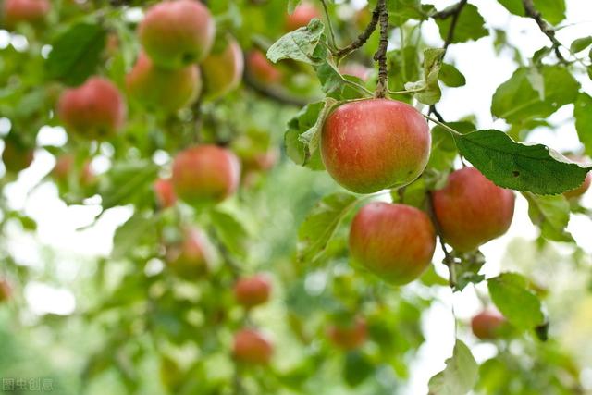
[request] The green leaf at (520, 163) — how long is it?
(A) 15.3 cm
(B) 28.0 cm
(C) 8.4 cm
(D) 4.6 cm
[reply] C
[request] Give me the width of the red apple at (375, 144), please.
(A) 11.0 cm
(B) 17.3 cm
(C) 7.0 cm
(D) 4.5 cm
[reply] C
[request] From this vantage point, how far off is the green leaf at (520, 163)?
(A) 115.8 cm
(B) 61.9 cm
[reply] B
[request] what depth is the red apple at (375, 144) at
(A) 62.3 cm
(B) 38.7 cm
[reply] A
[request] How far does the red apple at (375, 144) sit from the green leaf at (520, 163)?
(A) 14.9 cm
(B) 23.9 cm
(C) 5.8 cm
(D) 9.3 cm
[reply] D
